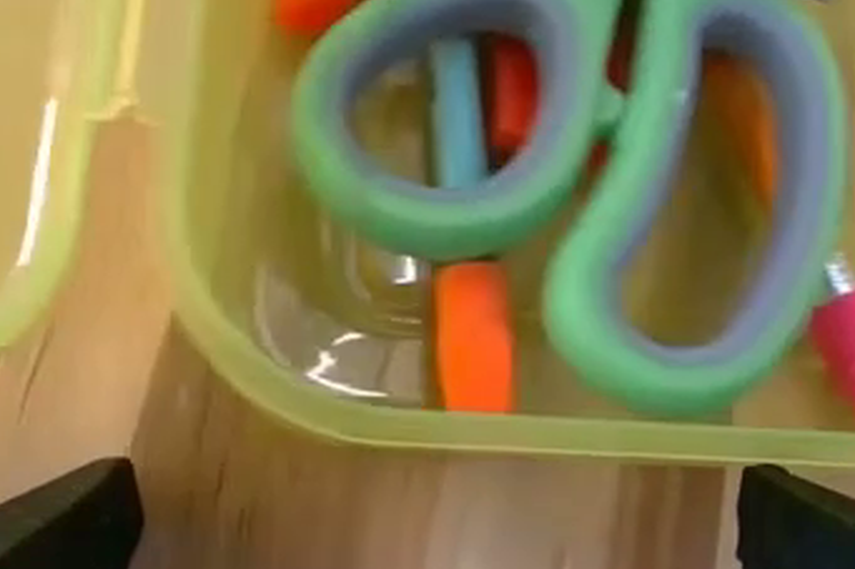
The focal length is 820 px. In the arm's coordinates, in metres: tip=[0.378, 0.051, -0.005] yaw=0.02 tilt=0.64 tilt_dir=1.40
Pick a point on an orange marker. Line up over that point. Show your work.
Orange marker: at (472, 319)
Going straight down, the gripper lands at: (436, 511)
Gap right in the picture ≈ 0.001 m
Gap up in the picture ≈ 0.024 m
Picture right, in the arm's axes = (cos(yaw), sin(yaw)) = (cos(0.02), sin(0.02)) = (1.000, 0.020)
Picture up, in the arm's axes = (-sin(yaw), cos(yaw)) = (-0.020, 1.000)
Move = gap right * picture right + gap up * picture up = 0.001 * (1.000, 0.020) + 0.024 * (-0.020, 1.000) = (0.001, 0.024) m
Target = tip + move = (0.378, 0.051) + (0.001, 0.024) = (0.379, 0.075) m
Length of the move = sqrt(0.001^2 + 0.024^2) = 0.024 m
Already lined up (within 0.02 m)? 0.024 >= 0.02, so no
